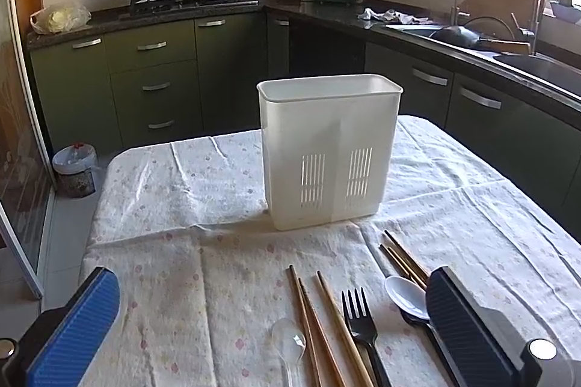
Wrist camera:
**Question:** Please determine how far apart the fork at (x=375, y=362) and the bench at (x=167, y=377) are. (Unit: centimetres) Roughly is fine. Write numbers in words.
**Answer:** seventeen centimetres

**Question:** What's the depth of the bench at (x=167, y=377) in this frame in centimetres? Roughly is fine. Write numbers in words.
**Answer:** twenty-six centimetres

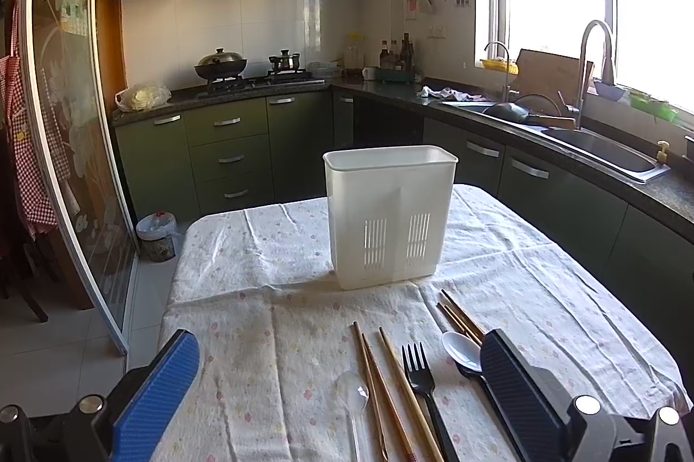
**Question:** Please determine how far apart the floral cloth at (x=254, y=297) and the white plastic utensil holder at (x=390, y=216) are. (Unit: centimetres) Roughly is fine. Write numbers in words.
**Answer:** nineteen centimetres

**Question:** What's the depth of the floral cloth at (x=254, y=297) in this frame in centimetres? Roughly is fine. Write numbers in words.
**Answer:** forty centimetres

